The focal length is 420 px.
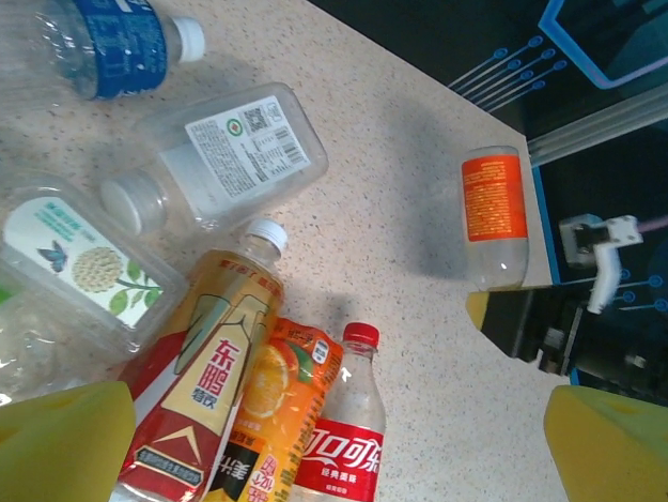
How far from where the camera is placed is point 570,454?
83 millimetres

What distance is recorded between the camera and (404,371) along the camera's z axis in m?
0.42

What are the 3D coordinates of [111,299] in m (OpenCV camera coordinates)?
(-0.114, 0.025, 0.211)

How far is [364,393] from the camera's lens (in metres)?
0.31

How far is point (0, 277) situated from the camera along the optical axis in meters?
0.19

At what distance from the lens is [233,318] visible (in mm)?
244

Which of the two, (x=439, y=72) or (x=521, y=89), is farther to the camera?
(x=521, y=89)

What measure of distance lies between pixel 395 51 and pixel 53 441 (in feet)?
1.86

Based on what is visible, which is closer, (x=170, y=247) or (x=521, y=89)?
(x=170, y=247)

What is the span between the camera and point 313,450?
0.29 metres

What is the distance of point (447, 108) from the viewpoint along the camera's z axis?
1.968ft

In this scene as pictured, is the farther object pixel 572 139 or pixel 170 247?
pixel 572 139

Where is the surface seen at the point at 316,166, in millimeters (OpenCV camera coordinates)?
(-14, -67, 333)

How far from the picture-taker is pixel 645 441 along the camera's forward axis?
0.07 meters

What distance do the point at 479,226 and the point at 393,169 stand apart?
144 millimetres

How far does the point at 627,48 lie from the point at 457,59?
0.23m

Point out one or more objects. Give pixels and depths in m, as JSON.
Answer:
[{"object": "blue-label bottle", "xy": [107, 44], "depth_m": 0.239}, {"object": "orange-label bottle", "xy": [494, 210], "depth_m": 0.369}, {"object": "white label", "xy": [231, 157], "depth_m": 0.287}, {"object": "red-and-yellow bottle", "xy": [211, 397], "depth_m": 0.224}, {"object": "leaf-label bottle", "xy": [76, 263], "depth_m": 0.203}]

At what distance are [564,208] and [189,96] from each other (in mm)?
684
